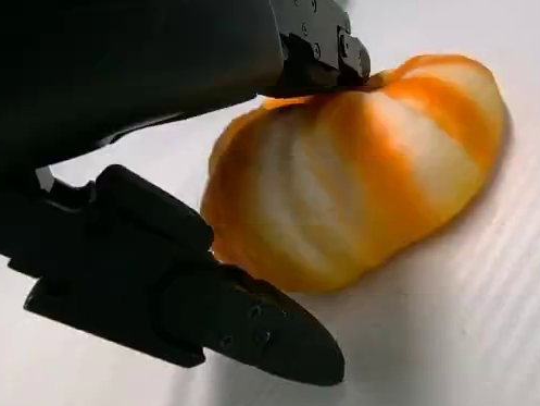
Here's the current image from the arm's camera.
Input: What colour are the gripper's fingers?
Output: Black
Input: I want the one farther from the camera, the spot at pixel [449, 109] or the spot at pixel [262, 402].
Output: the spot at pixel [262, 402]
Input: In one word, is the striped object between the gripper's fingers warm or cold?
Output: Unknown
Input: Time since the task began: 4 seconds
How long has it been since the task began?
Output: It has been 4 seconds since the task began.
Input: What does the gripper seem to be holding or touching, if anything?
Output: A striped, bread-like object
